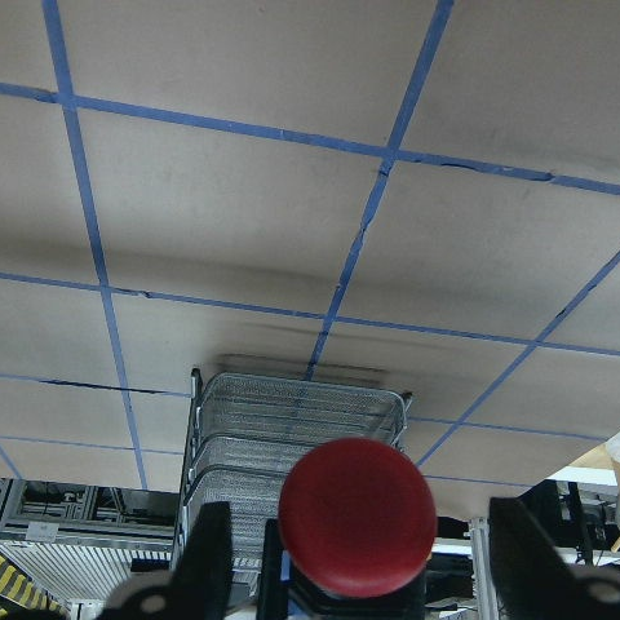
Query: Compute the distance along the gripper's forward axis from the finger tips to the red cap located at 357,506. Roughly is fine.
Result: ~3 centimeters
